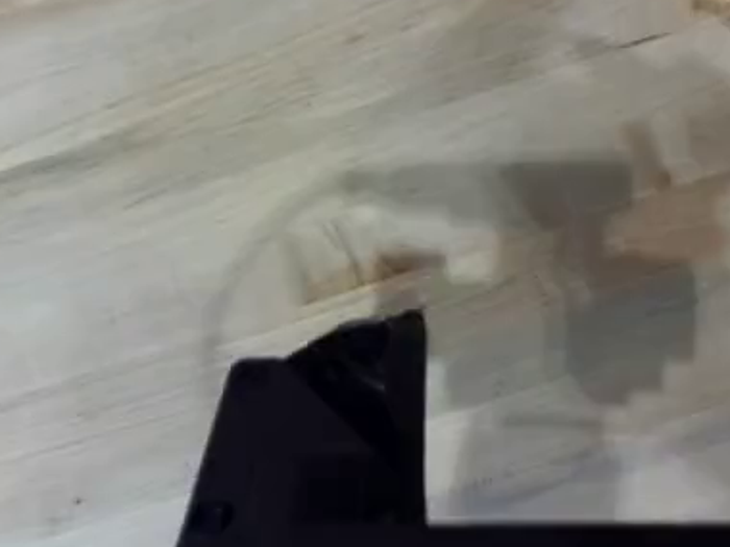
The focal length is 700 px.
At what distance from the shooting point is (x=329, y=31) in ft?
1.42

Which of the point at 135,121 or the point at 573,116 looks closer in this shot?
the point at 573,116

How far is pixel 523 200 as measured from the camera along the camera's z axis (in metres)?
0.42

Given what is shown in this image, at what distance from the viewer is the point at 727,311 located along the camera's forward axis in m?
0.41

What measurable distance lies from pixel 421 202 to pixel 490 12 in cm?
12.3

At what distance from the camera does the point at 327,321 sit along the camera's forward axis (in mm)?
438

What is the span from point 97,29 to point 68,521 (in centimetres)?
30.8

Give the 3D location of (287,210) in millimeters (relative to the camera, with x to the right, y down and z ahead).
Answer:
(-47, -39, 438)

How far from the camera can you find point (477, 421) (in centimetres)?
42.9

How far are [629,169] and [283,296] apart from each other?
22.6cm

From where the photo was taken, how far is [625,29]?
0.41 metres

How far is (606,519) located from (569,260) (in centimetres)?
16.3

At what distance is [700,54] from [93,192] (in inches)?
15.03

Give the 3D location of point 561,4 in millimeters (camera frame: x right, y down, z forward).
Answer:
(120, -163, 416)

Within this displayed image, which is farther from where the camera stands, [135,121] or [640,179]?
[135,121]

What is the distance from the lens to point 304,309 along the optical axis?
17.28 inches

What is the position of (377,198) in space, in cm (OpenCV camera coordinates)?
(0.8, -4.6, 43.2)

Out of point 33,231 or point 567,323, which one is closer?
point 567,323

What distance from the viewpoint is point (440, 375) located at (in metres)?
0.43

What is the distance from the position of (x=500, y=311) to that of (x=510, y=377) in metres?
0.04

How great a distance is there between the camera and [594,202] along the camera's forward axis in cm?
41.7
